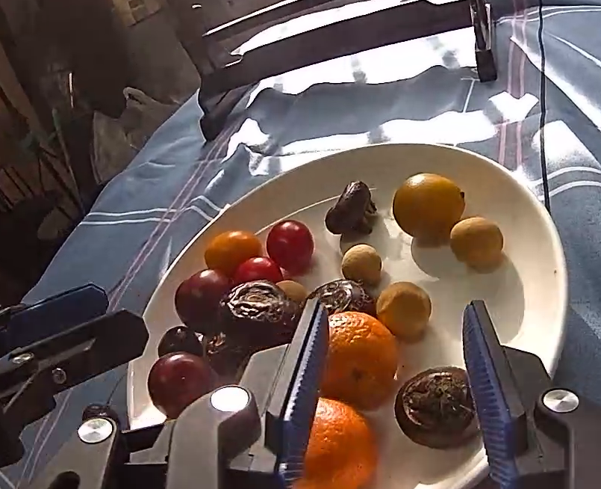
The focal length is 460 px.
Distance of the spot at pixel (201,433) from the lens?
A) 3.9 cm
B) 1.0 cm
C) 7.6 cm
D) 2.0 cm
C)
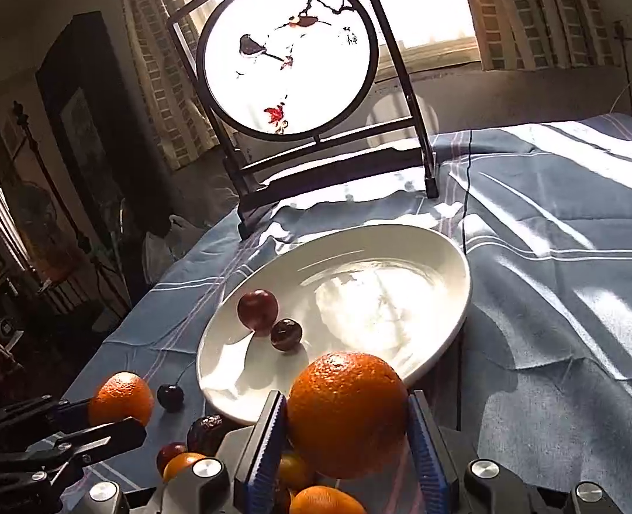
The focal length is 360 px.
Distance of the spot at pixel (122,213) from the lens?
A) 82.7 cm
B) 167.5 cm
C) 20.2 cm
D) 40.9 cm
B)
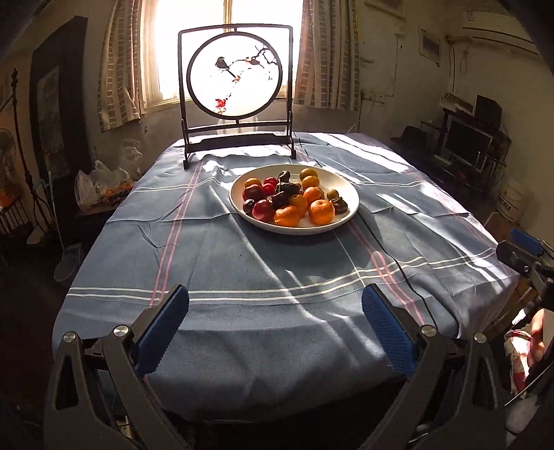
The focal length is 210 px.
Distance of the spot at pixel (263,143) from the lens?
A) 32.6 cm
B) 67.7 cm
B)
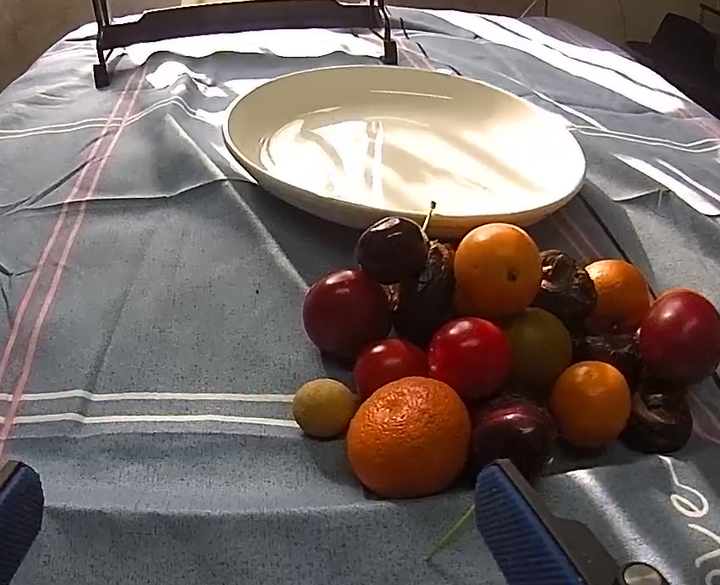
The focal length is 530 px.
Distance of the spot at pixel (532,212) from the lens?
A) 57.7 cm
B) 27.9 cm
B)
